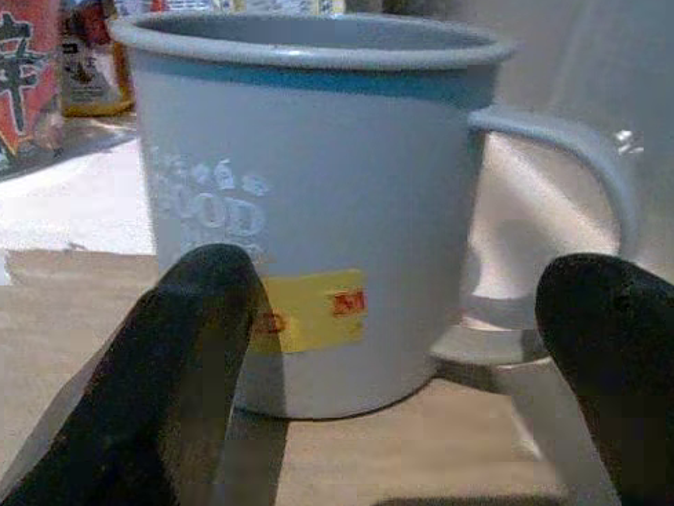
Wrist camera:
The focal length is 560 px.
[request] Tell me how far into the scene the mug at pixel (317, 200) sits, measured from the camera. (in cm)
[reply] Around 9.6 cm
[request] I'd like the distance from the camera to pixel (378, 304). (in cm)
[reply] Around 11.0 cm
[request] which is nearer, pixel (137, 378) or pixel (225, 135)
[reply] Pixel (137, 378)
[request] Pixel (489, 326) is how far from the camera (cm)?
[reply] Around 15.4 cm
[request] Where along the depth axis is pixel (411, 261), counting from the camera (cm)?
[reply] Around 10.7 cm
